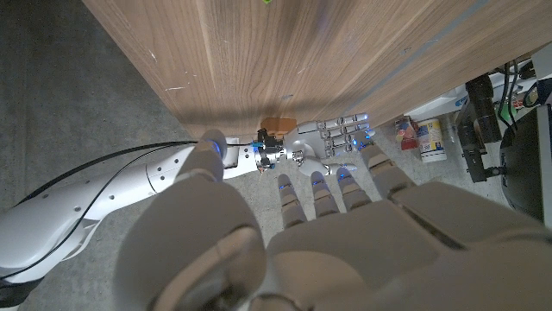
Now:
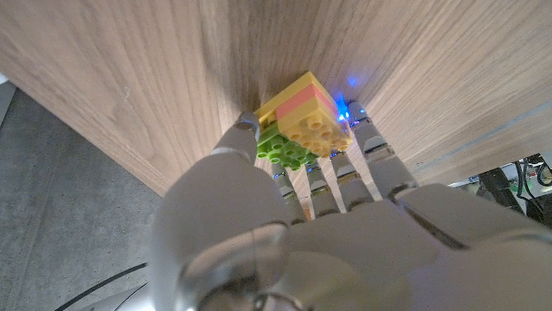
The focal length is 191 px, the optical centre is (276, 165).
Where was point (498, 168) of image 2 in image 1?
[486, 76]
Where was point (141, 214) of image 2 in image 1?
[130, 129]
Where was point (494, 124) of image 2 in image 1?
out of view
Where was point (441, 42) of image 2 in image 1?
out of view
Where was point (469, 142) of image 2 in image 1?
[461, 16]
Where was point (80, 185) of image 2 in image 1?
[58, 95]
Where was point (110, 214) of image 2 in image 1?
[98, 128]
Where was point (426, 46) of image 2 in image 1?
out of view
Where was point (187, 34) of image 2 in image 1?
out of view
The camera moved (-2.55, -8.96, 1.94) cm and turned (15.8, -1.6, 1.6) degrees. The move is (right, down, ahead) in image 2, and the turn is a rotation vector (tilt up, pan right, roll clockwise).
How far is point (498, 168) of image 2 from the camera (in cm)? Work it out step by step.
In image 1: (486, 76)
Lens distortion: small, but non-square pixels can throw off triangulation
Depth ≈ 49.7 cm
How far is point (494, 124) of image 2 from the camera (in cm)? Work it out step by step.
In image 1: out of view, so can't triangulate
Depth ≈ 24.4 cm
